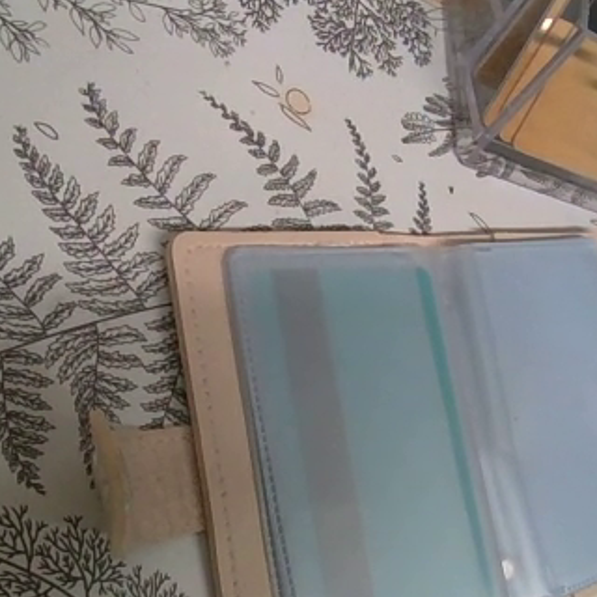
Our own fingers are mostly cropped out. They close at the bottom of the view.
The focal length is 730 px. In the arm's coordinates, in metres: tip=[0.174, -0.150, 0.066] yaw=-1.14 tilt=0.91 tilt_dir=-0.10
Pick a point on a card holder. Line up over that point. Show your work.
Card holder: at (446, 443)
Going straight down, the gripper lands at: (142, 577)
Gap right in the picture ≈ 0.074 m
Gap up in the picture ≈ 0.029 m
Picture right, in the arm's axes = (cos(yaw), sin(yaw)) = (cos(-1.14), sin(-1.14)) = (0.418, -0.909)
Picture up, in the arm's axes = (-sin(yaw), cos(yaw)) = (0.909, 0.418)
Move = gap right × picture right + gap up × picture up = 0.074 × (0.418, -0.909) + 0.029 × (0.909, 0.418) = (0.057, -0.055) m
New position = tip + move = (0.174, -0.150) + (0.057, -0.055) = (0.231, -0.205) m
Distance to move = √(0.057² + (-0.055)²) = 0.079 m
Already lined up (within 0.02 m)? 0.079 ≥ 0.02, so no
